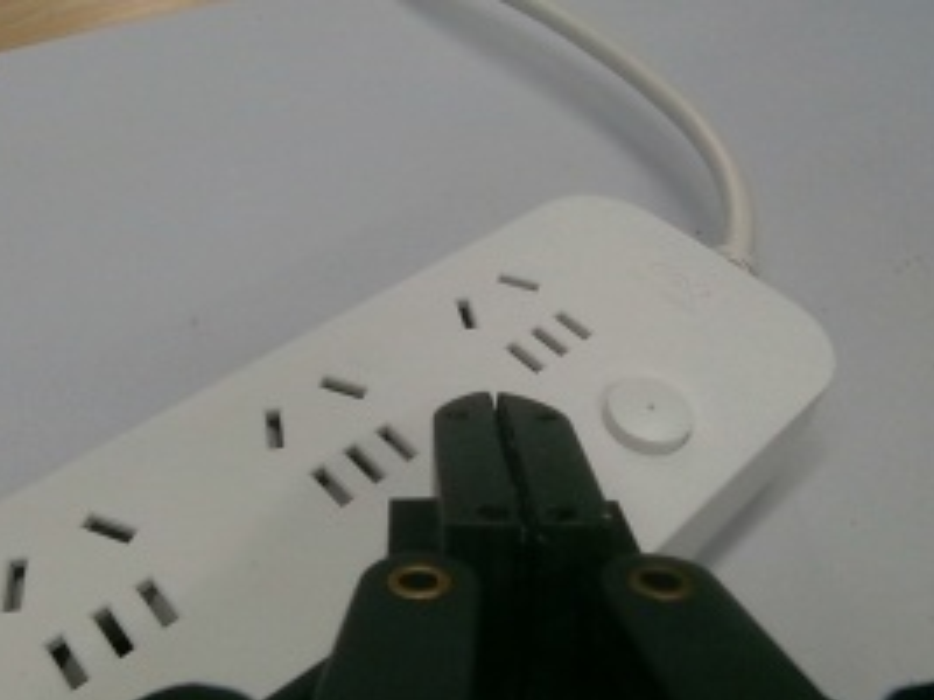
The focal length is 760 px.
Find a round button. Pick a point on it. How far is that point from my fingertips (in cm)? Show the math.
Where the fingertips would meet: at (481, 470), depth: about 11.4 cm
Round button: at (645, 414), depth: about 12.3 cm
Forward = object depth - fingertip depth = 12.3 - 11.4 = 0.9 cm
Right of the fingertips: about 2.7 cm
Down from the fingertips: about -0.8 cm
Straight-line distance = sqrt(forward^2 + right^2 + down^2) = sqrt(0.9^2 + 2.7^2 + (-0.8)^2) = 3.0 cm
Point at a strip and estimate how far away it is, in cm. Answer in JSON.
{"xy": [201, 526], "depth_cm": 10.7}
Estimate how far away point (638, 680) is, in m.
0.07
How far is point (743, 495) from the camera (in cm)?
13.3
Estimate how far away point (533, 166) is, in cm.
21.9
